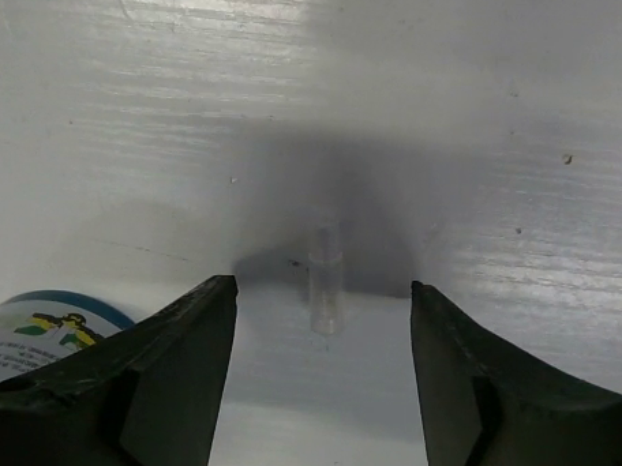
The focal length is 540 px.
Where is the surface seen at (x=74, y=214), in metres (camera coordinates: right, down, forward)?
(-0.067, -0.005, 0.154)

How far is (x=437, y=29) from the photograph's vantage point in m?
0.127

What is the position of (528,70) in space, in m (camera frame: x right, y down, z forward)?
(0.054, -0.040, 0.129)

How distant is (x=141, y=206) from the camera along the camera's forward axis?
15.2 centimetres

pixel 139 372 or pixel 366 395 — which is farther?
pixel 366 395

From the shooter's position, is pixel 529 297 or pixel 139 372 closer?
pixel 139 372

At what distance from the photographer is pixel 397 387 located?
0.168m

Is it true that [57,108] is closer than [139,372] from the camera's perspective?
No

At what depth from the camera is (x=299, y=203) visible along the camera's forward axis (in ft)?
0.483

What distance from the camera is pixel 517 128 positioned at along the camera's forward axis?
0.134 meters

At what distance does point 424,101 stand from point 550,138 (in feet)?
0.112

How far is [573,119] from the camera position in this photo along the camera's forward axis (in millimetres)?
132

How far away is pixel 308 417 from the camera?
6.92 inches

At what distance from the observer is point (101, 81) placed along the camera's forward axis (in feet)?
0.457

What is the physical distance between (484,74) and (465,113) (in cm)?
1.1

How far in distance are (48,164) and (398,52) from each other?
98 millimetres

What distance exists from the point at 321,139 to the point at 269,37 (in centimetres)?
2.8

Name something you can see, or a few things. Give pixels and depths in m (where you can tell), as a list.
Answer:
- tub (27, 330): 0.147 m
- small clear tube (328, 282)
